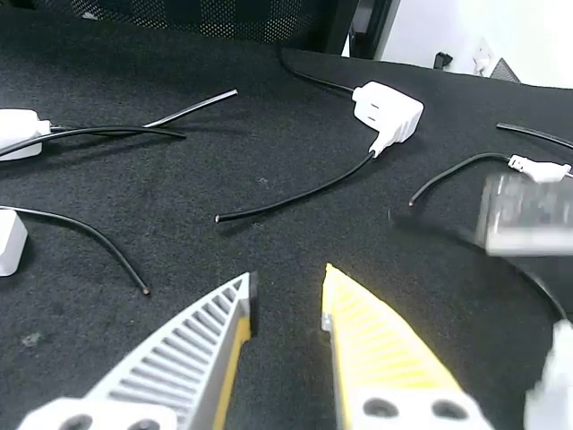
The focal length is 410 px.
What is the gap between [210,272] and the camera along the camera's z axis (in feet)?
0.708

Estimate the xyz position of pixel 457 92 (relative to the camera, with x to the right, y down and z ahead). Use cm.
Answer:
(16.6, -10.9, 37.8)

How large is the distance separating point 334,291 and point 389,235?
134 millimetres

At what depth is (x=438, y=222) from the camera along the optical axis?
26.3cm

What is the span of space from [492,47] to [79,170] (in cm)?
146.2

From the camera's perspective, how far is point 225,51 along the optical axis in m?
0.374

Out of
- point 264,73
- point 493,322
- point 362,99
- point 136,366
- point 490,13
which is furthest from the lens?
point 490,13

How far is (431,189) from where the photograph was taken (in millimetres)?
284

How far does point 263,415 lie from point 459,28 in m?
1.639

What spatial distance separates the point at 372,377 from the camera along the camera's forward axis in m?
0.089

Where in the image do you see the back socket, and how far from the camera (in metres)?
[387,109], 0.304 metres

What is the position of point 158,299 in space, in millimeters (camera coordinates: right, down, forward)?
(-59, 44, 202)

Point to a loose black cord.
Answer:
[295, 198]

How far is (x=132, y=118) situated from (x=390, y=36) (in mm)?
1502

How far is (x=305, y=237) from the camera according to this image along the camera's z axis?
0.240 metres

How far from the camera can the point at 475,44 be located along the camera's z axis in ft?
4.749

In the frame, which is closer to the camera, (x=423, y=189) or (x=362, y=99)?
(x=423, y=189)

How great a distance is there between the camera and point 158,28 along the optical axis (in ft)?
1.350
